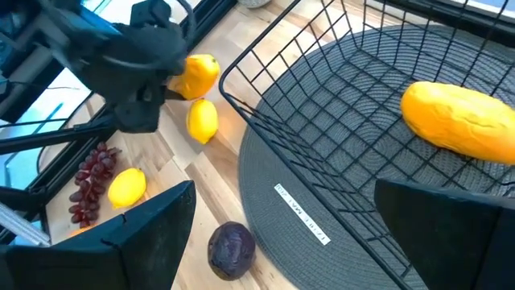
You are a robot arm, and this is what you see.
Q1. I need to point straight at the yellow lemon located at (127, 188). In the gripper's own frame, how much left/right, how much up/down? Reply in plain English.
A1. In the end effector's frame, pointing the fingers straight at the yellow lemon located at (127, 188) calls for a shift of 23.5cm left and 16.1cm down.

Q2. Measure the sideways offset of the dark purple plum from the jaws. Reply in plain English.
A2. The arm's lateral step to align the jaws with the dark purple plum is 4.7cm left.

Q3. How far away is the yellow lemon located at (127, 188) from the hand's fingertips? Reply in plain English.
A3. The yellow lemon located at (127, 188) is located 40.1cm from the end effector's fingertips.

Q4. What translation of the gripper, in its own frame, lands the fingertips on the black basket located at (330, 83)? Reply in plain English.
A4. To touch the black basket, the robot must shift its gripper 8.7cm right, 0.6cm up and 29.4cm forward.

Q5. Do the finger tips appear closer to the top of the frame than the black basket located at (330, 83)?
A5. No.

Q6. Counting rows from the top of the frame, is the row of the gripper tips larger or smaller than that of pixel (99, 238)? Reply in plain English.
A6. The row number is smaller for the gripper tips.

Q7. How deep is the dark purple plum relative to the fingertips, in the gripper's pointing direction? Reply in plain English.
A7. Projected onto the approach axis, the distance from the fingertips to the dark purple plum comes to 14.6cm.

